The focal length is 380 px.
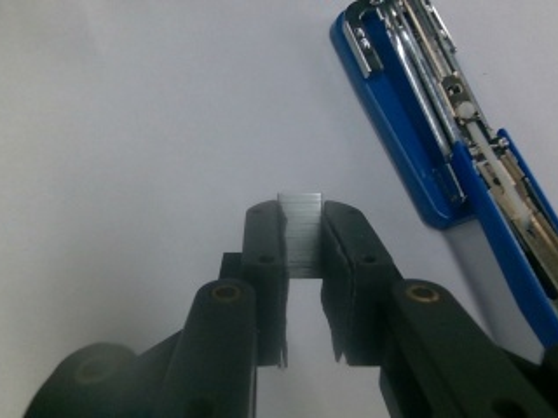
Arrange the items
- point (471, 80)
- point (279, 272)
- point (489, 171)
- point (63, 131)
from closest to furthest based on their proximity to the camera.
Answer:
point (279, 272)
point (489, 171)
point (63, 131)
point (471, 80)

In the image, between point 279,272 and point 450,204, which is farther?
point 450,204

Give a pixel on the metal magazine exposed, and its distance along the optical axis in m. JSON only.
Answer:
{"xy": [455, 131], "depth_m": 0.174}

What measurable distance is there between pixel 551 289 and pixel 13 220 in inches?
9.23

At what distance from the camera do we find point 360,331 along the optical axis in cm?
7.5

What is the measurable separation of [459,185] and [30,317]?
7.93 inches

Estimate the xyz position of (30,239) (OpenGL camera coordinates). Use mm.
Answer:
(-116, -14, -172)

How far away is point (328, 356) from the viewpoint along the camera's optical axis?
169 mm

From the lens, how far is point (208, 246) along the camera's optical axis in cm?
17.9

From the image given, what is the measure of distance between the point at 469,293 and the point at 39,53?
256mm

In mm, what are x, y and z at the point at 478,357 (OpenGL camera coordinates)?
(28, -21, -54)

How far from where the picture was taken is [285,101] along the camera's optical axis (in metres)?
0.205

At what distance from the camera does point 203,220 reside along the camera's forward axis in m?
0.182

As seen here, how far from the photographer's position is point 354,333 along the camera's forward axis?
2.96 inches

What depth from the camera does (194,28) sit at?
21.6cm

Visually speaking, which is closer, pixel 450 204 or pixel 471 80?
pixel 450 204

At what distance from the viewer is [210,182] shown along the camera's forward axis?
18.8 centimetres

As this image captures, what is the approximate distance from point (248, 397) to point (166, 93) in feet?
0.609
